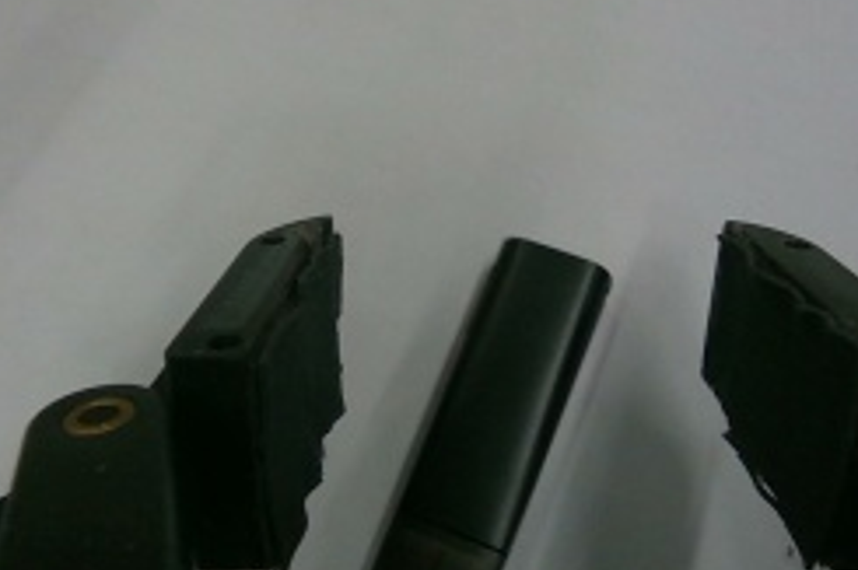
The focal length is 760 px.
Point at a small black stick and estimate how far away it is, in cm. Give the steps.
Pixel: (485, 452)
Edge pixels: (426, 431), (538, 474)
Span in the image = sqrt((538 - 426)**2 + (474 - 431)**2) = 120 px
Real span ~ 1.7 cm
Distance = focal length * real span / span in the image = 760 * 1.7 / 120 = 10.8 cm
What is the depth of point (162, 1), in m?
0.16
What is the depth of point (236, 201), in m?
0.14
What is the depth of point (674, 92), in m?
0.14
